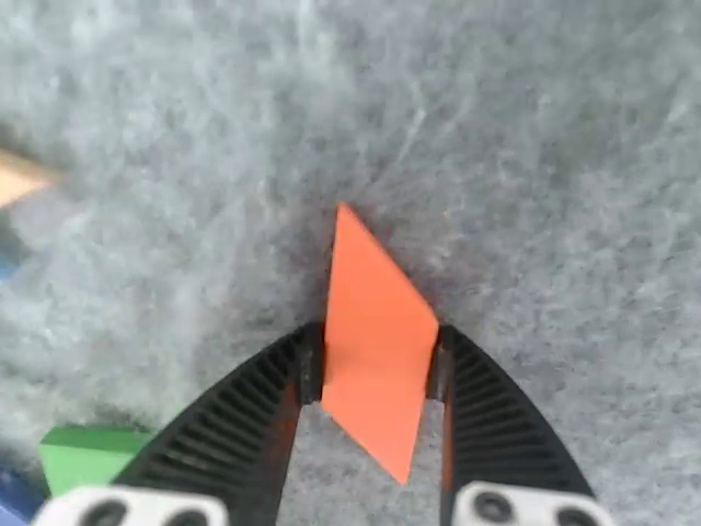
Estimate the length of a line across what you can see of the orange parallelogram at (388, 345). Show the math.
Actual size ≈ 2.5 cm
Endpoints: (325, 338), (433, 350)
Apparent size = √((433 − 325)² + (350 − 338)²) = 109 px
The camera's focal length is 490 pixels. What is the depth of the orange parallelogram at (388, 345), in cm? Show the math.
Depth = focal length × actual size ÷ apparent size = 490 × 2.5 ÷ 109 = 11.2 cm
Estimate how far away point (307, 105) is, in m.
0.10
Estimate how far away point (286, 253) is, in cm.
11.5
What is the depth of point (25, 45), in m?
0.10
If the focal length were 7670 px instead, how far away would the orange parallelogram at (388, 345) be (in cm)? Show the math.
Depth = focal length × actual size ÷ apparent size = 7670 × 2.5 ÷ 109 = 175.9 cm
